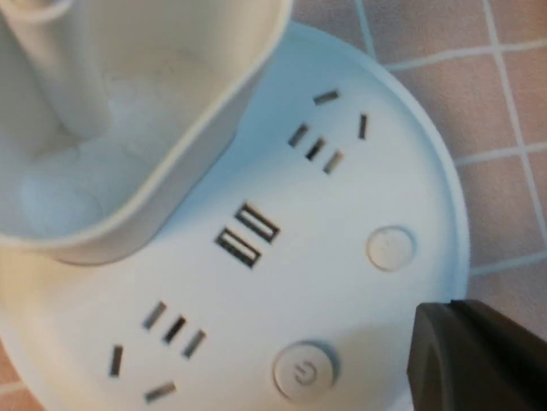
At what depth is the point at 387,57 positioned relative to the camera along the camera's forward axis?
7.28 inches

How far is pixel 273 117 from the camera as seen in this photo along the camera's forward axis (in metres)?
0.145

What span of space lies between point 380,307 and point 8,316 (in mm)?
97

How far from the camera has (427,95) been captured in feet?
0.611

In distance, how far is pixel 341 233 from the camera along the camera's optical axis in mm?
145

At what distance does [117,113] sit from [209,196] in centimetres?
3.3

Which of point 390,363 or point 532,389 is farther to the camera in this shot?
point 390,363

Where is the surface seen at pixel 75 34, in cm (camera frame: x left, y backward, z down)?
(3.4, -8.9, -3.0)

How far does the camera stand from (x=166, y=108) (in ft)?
0.459

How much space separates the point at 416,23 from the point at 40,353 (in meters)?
0.161

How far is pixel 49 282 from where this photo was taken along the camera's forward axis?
0.128 metres

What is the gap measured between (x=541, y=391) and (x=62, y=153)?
11.9cm

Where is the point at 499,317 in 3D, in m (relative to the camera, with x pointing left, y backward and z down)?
(-0.045, -0.104, 0.022)

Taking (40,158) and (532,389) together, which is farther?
(40,158)

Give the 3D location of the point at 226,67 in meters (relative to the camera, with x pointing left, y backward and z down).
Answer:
(0.013, -0.138, -0.037)

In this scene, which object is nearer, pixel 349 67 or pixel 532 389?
pixel 532 389

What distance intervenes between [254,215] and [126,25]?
0.059 m

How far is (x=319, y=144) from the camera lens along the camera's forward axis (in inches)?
5.80

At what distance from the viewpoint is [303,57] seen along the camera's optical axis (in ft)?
0.493

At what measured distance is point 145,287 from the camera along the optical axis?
5.19 inches

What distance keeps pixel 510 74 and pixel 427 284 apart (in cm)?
9.5
